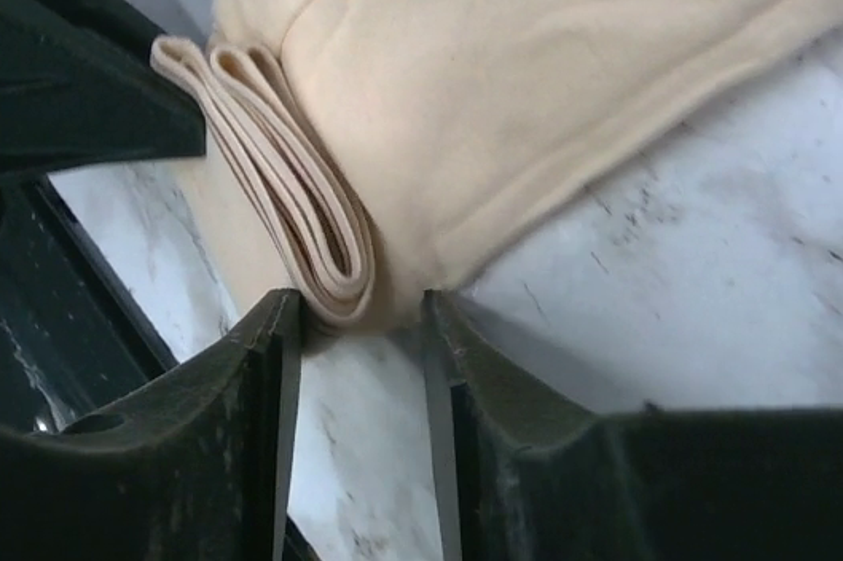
What direction, left or right, puts the gripper in line with the pale beige cloth underwear seen at 464,21?
A. right
B. left
A. right
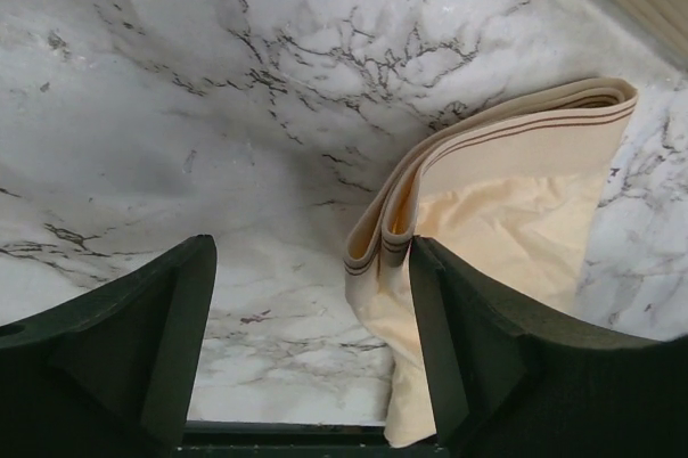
What direction, left or right, puts the gripper in line with the beige underwear seen at 504,187?
A. right
B. left
A. right
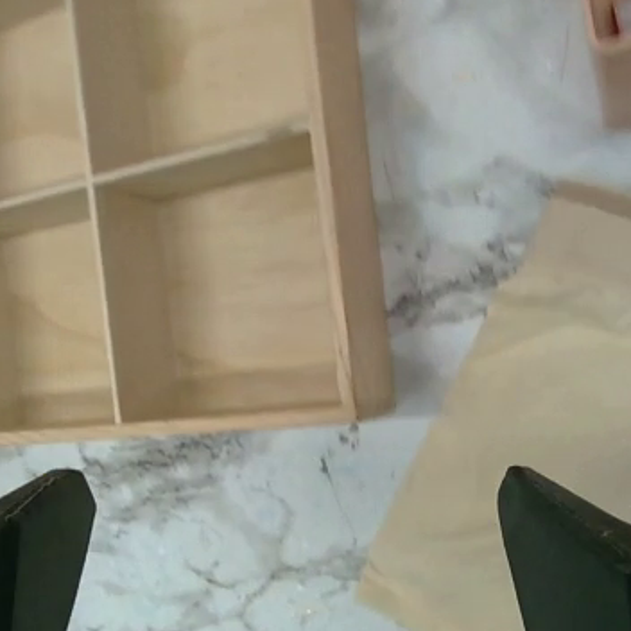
What direction, left or right, puts the gripper in line with the wooden tray seen at 138,135?
A. left
B. right
A. left
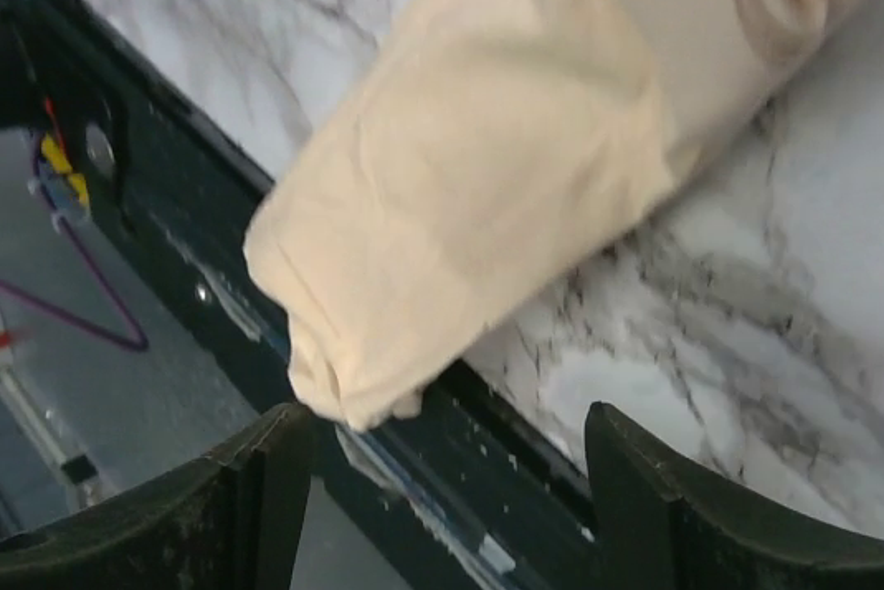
What direction, left or right, puts the gripper in line with the beige underwear seen at 562,73?
A. left
B. right
B. right
